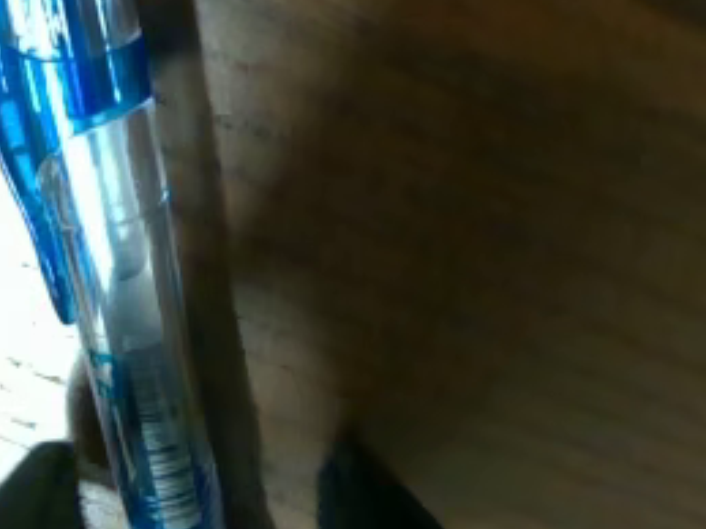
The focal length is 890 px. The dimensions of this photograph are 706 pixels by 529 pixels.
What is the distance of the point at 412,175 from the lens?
0.080m

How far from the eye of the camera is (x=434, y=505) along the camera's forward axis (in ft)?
0.324

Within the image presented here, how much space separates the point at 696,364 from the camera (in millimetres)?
90

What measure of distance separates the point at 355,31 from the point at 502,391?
0.126 feet

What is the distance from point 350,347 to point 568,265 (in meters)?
0.021

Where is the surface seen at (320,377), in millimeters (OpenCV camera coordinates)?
(-4, 11, 91)

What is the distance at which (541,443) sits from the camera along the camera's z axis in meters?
0.094

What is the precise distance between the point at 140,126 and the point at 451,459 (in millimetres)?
49

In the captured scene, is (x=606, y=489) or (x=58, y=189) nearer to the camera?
(x=58, y=189)

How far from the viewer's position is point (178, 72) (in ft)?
0.247

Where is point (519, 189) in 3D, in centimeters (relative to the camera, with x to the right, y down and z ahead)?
(1.4, -0.7, 8.1)

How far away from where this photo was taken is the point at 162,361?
3.07 inches

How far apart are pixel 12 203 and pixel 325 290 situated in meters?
0.031

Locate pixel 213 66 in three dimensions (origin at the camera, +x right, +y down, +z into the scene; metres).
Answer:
(-0.012, -0.017, 0.075)

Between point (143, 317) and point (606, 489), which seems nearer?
point (143, 317)

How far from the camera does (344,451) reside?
9.2 cm

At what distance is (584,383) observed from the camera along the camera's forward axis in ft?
0.297

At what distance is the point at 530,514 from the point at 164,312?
0.046 m

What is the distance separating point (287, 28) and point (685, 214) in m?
0.038

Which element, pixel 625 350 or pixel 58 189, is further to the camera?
pixel 625 350

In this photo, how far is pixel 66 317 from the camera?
8.1 cm
